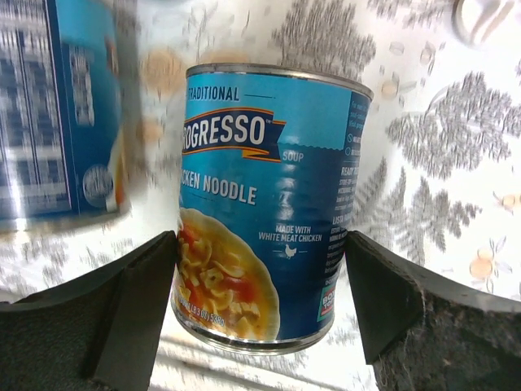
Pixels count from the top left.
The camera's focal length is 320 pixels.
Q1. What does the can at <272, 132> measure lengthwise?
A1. 104 millimetres

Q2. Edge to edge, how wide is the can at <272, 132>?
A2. 69 millimetres

